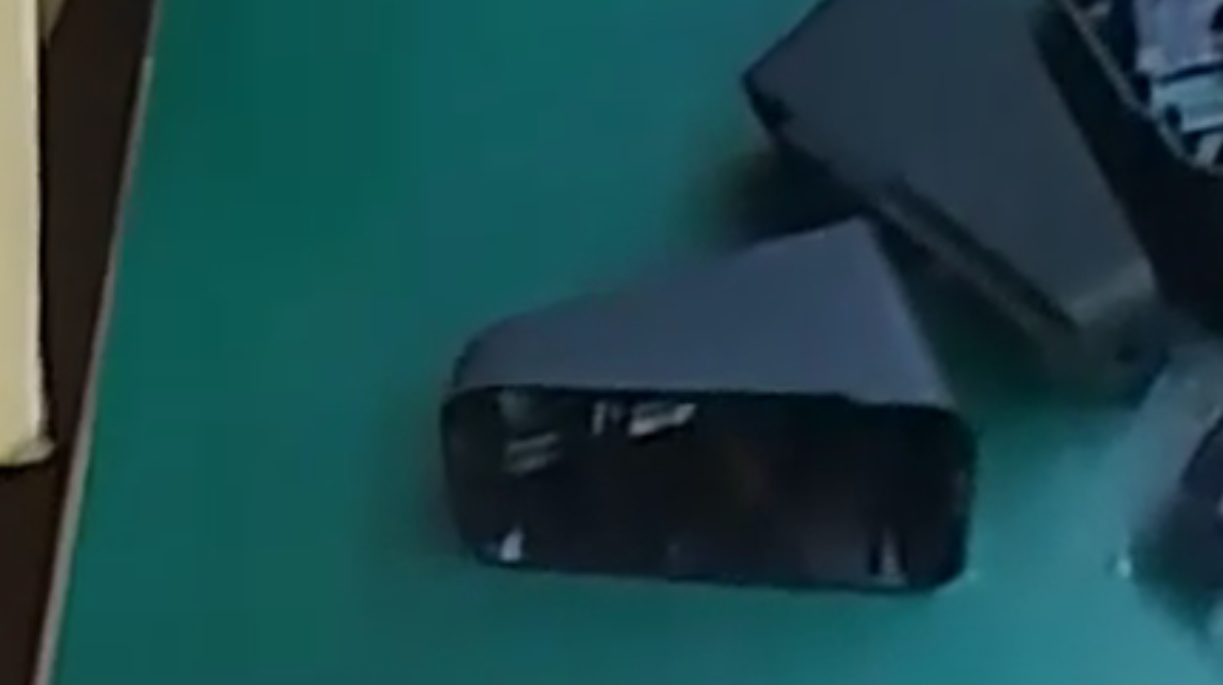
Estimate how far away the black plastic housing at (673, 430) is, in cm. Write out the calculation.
Edge pixels: (440, 436), (974, 436)
Physical span ≈ 7.2 cm
Span in the image = 974 - 440 = 534 px
Focal length ≈ 2270 px
Depth = focal length · physical span / span in the image = 2270 · 7.2 / 534 = 30.6 cm
